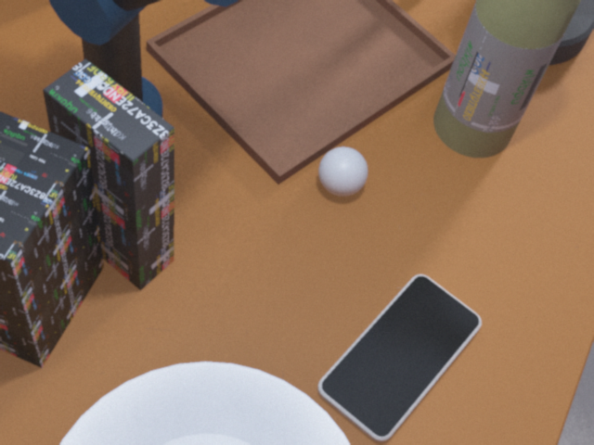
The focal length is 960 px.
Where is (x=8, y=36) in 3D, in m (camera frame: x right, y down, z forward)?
(-0.271, -0.175, 0.904)

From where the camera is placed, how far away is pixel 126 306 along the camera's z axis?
77.2 centimetres

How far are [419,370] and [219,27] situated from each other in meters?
0.39

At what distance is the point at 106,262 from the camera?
791 millimetres

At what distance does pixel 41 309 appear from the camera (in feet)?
2.24

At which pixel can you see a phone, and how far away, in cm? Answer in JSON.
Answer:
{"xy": [399, 358], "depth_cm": 76.6}

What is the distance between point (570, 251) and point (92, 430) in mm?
435

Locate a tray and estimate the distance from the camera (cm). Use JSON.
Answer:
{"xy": [299, 71], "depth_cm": 91.7}

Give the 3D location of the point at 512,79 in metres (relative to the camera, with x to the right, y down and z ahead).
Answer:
(0.178, -0.118, 0.794)

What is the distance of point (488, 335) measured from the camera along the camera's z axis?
2.608 feet

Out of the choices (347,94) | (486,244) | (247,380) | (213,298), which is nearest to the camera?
(247,380)

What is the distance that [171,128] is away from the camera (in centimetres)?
64.2

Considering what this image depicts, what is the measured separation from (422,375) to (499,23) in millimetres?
283

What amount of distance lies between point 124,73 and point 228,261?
17.6 centimetres

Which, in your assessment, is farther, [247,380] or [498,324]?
[498,324]

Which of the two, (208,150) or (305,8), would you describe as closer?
(208,150)

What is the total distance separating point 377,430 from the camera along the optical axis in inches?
28.83

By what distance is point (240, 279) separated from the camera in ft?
2.61

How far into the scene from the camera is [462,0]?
99.5 centimetres
